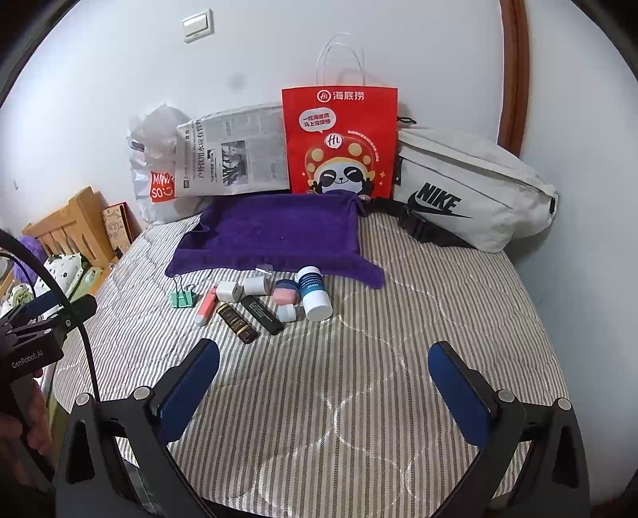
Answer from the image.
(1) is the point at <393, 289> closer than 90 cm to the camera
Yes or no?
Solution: yes
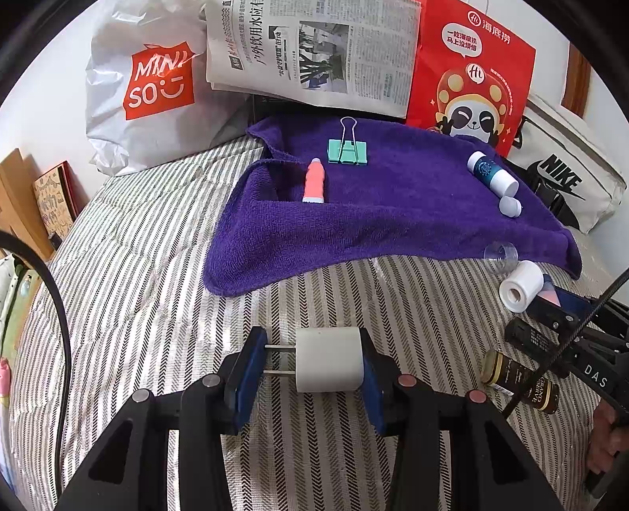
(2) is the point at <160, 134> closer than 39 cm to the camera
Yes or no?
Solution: yes
